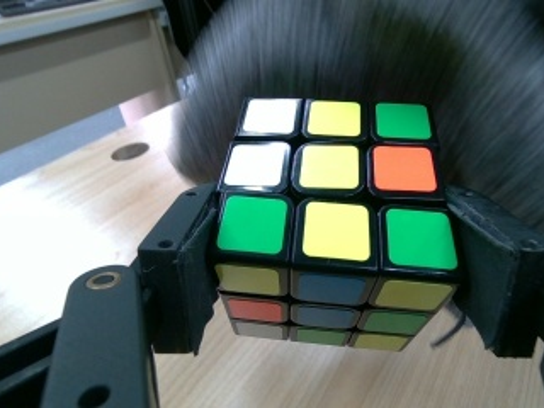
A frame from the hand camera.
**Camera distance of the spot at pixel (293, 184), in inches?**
approx. 3.7 inches

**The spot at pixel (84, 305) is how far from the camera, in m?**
approx. 0.066 meters

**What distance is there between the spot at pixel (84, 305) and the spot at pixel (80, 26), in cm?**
approx. 176.8 centimeters

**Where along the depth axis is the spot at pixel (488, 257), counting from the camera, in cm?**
approx. 7.3 centimeters

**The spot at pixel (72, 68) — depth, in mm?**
approx. 1516 millimeters

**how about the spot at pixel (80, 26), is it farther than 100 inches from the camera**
nope

